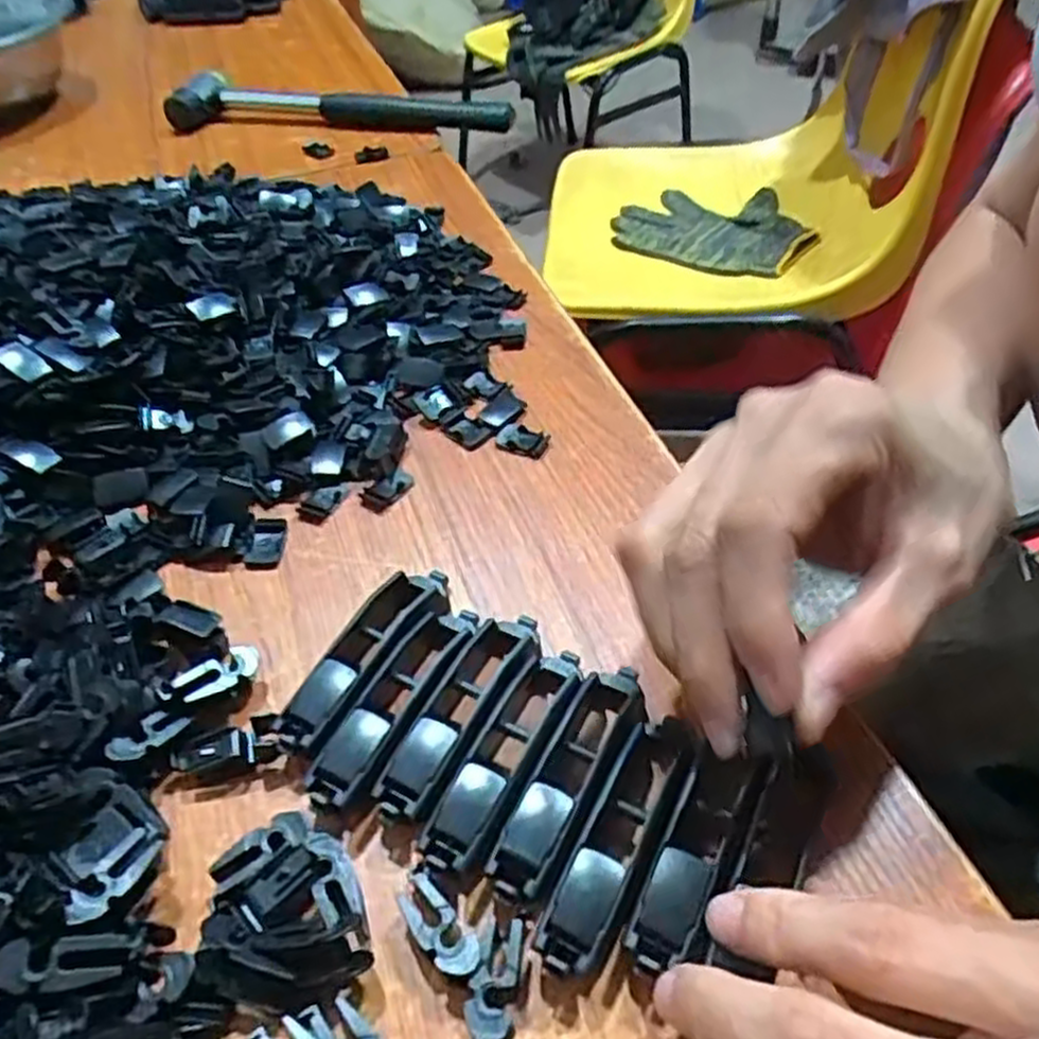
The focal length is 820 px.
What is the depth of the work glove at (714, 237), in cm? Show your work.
Endpoints: (612, 235), (818, 235)
Real size ≈ 20.9 cm
Size in the image = 818 − 612 = 206 px
Depth = focal length × real size / size in the image = 820 × 20.9 / 206 = 83.2 cm
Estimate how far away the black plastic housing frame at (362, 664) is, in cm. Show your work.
Endpoints: (439, 573), (280, 745)
Real size ≈ 7.2 cm
Size in the image = √((439 − 280)² + (745 − 573)²) = 234 px
Depth = focal length × real size / size in the image = 820 × 7.2 / 234 = 25.2 cm
